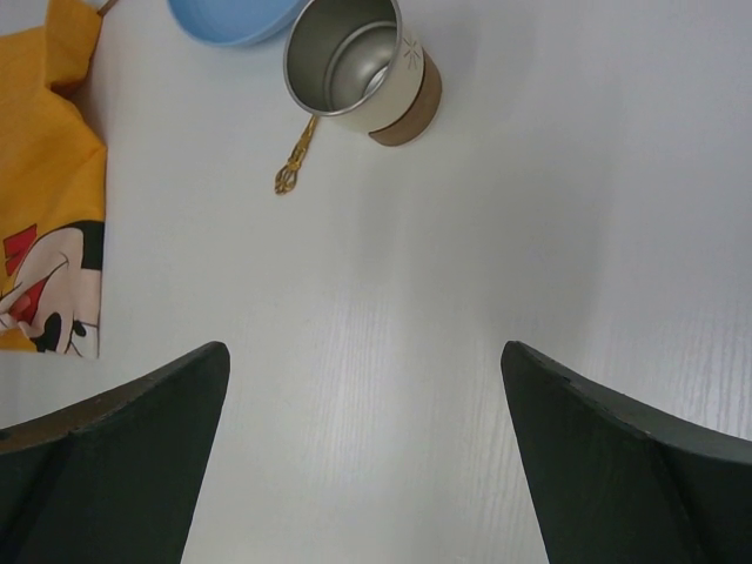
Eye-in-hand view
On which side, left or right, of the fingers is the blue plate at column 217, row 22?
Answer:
left
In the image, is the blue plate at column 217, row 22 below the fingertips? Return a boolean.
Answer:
False
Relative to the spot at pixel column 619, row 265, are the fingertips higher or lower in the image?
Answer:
Lower
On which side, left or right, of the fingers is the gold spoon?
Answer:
left
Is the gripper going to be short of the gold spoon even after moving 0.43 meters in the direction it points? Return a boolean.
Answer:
False
